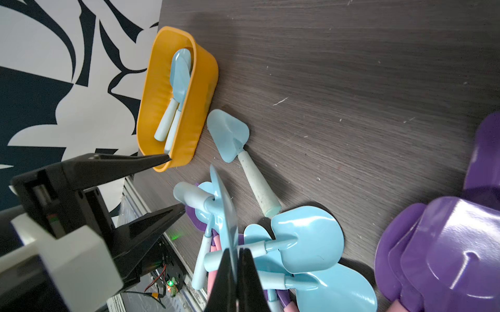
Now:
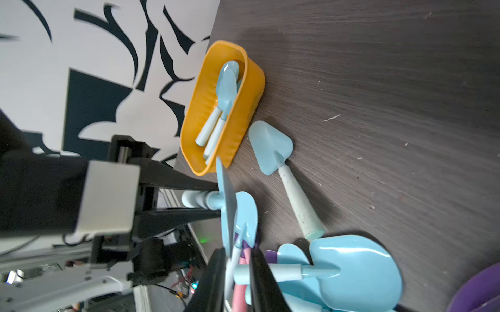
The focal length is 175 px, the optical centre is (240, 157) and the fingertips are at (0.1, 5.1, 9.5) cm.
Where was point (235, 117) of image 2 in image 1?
[190, 108]
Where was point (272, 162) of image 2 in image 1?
[231, 149]
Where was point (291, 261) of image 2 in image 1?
[256, 240]
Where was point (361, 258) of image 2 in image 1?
[312, 225]
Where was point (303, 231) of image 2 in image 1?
[262, 210]
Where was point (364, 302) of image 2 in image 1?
[317, 262]
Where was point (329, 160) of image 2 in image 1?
[281, 141]
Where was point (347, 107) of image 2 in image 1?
[293, 90]
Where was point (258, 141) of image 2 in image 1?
[217, 130]
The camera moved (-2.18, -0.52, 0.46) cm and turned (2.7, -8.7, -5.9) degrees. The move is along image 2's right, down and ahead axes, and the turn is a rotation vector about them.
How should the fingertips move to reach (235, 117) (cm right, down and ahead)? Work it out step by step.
In image 1: (190, 108)
Lens distortion: small
Without the rotation = (190, 108) rotated by (-2.7, 8.7, 5.9) degrees = (223, 115)
Disparity in x = 223 − 235 = -12 px
Pixels from centre = 223 − 240 = -17 px
Depth = (focal length × move right − pixels from centre × move ahead) ÷ disparity = (175 × (-2.18) − (-17) × 0.46) ÷ (-12) = (-381.5 − (-7.82)) ÷ (-12) = -373.68 ÷ (-12) = 31.1 cm
Right of the camera ≈ -1.0 cm
Down from the camera ≈ -6.6 cm
Offset = (right, down, depth) − fingertips = (-1.0, -6.6, 31.1) − (0.1, 5.1, 9.5) = (-1.1, -11.7, 21.6) cm
Between the fingers? no
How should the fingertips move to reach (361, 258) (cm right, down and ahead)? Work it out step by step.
In image 1: (312, 225)
Lens distortion: small
Without the rotation = (312, 225) rotated by (-2.7, 8.7, 5.9) degrees = (339, 250)
Disparity in x = 339 − 361 = -22 px
Pixels from centre = 339 − 240 = 99 px
Depth = (focal length × move right − pixels from centre × move ahead) ÷ disparity = (175 × (-2.18) − 99 × 0.46) ÷ (-22) = (-381.5 − 45.54) ÷ (-22) = -427.04 ÷ (-22) = 19.4 cm
Right of the camera ≈ 13.4 cm
Down from the camera ≈ 10.4 cm
Offset = (right, down, depth) − fingertips = (13.4, 10.4, 19.4) − (0.1, 5.1, 9.5) = (13.3, 5.3, 9.9) cm
Between the fingers? no
